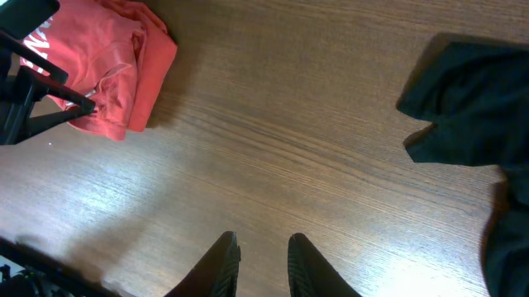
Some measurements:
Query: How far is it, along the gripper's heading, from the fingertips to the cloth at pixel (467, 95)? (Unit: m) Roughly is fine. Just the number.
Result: 0.19
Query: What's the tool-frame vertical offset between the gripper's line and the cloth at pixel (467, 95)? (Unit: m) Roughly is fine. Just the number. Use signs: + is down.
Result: -0.01
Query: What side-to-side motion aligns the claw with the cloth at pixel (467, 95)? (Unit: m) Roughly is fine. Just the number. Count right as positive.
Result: 0.20
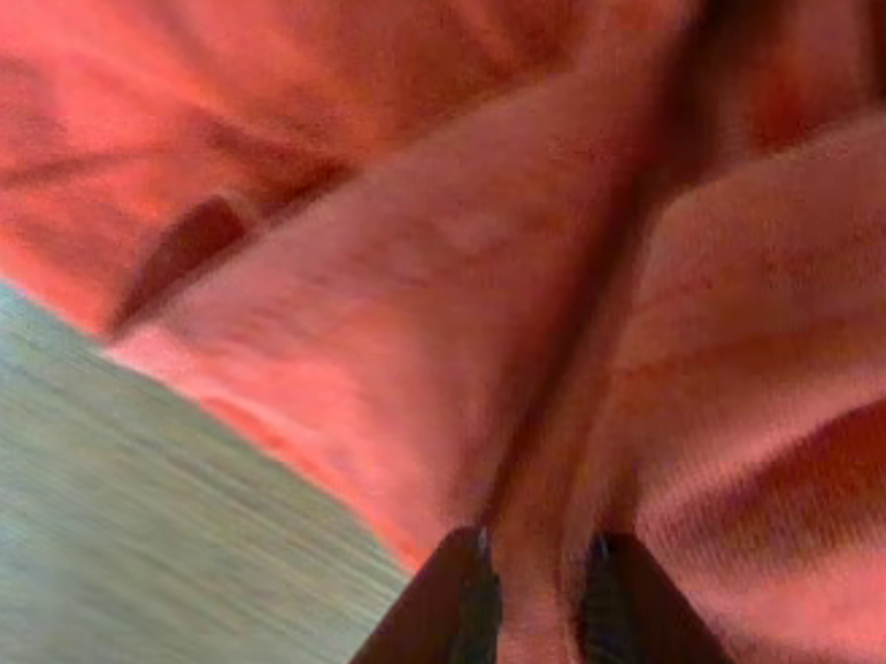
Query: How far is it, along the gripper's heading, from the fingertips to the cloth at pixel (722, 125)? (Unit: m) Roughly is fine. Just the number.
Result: 0.04
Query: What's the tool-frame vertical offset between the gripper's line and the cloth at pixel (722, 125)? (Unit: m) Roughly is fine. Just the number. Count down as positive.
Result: -0.04
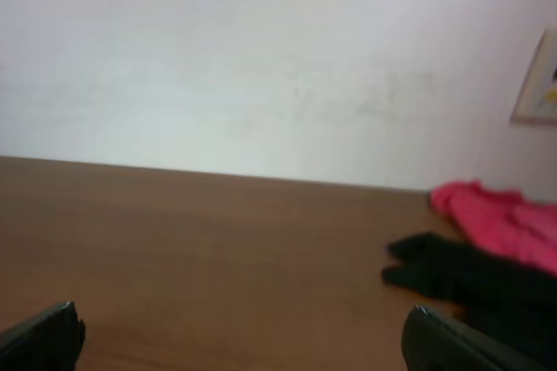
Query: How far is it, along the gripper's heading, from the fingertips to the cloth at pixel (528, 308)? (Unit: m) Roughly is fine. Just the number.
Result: 0.17
